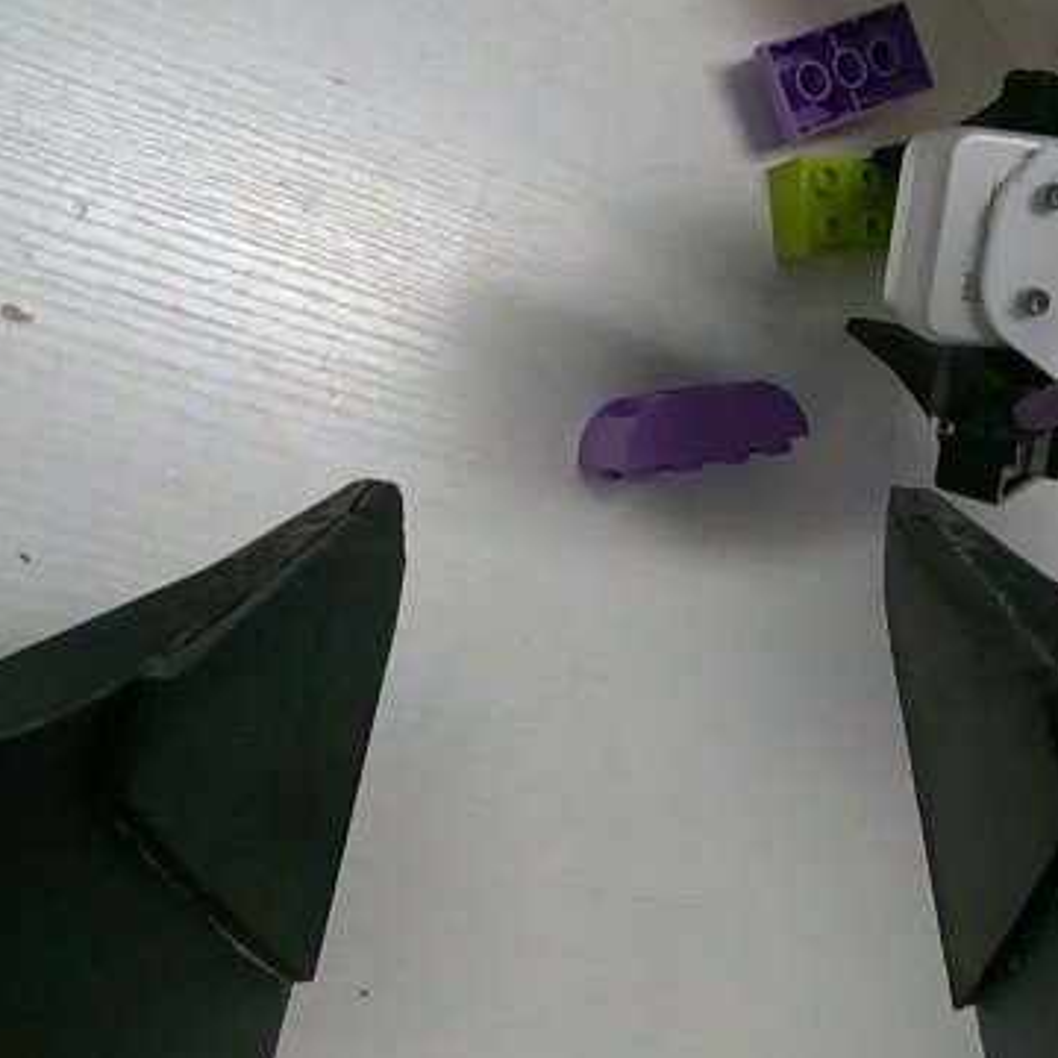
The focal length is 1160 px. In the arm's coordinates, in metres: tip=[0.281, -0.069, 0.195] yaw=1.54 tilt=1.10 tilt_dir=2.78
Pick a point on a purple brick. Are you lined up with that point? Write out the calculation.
Purple brick: pixel (862, 63)
Where the gripper would land if lowered straight down: (296, 511)
Offset right in the image ~ 0.168 m
Offset up in the image ~ 0.146 m
Image right, in the arm's axes = (cos(yaw), sin(yaw)) = (cos(1.54), sin(1.54)) = (0.031, 1.000)
Image up, in the arm's axes = (-sin(yaw), cos(yaw)) = (-1.000, 0.031)
Move = offset right * image right + offset up * image up = 0.168 * (0.031, 1.000) + 0.146 * (-1.000, 0.031) = (-0.141, 0.173) m
New position = tip + move = (0.281, -0.069) + (-0.141, 0.173) = (0.140, 0.104) m
Distance to move = sqrt((-0.141)**2 + 0.173**2) = 0.223 m
Lined up (within 0.02 m)? 0.223 >= 0.02, so no
